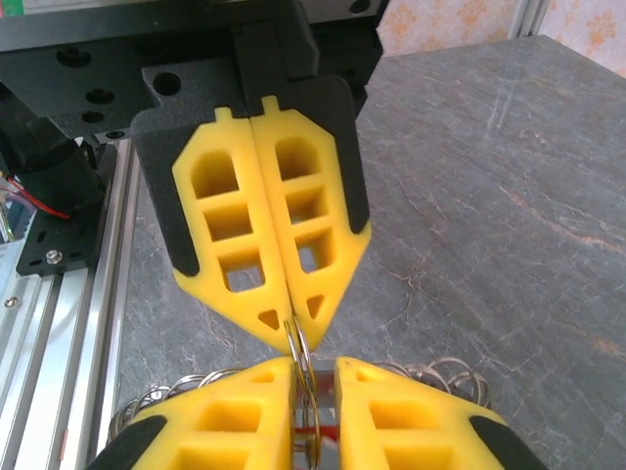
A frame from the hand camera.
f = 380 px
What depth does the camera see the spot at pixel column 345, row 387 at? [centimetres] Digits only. 7.4
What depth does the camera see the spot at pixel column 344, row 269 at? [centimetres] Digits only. 10.2
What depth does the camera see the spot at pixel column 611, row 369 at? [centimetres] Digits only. 27.3
